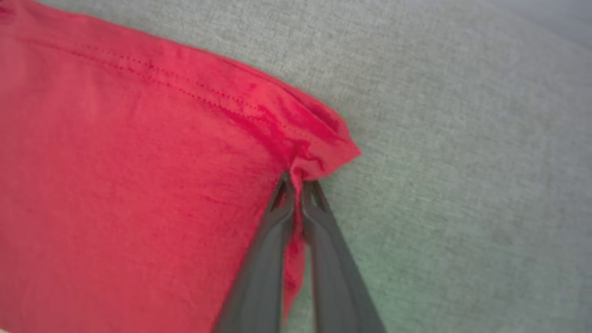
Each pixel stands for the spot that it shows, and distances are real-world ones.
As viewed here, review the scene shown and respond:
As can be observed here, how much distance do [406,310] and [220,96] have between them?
125 millimetres

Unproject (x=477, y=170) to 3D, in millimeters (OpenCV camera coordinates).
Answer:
(83, 3, 100)

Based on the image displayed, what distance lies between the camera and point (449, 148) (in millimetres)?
100

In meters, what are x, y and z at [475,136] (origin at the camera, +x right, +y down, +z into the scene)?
(0.082, -0.013, 0.100)

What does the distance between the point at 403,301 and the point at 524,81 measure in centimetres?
11.7

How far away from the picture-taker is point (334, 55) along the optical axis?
97mm

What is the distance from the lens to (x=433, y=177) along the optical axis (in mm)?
100

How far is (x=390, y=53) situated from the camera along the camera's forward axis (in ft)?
0.32

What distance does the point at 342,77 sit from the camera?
0.10 meters

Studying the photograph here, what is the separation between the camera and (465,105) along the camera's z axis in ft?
0.33

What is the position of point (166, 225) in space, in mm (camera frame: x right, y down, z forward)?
(-55, 26, 96)

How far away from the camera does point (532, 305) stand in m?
0.10

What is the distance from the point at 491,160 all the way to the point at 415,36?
6.6cm

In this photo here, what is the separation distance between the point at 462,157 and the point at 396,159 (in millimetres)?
31

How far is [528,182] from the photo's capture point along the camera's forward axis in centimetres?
10.0

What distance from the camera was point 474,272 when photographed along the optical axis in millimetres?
98

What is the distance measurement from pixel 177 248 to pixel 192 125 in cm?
5.3

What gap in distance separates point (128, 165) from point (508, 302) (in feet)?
0.61
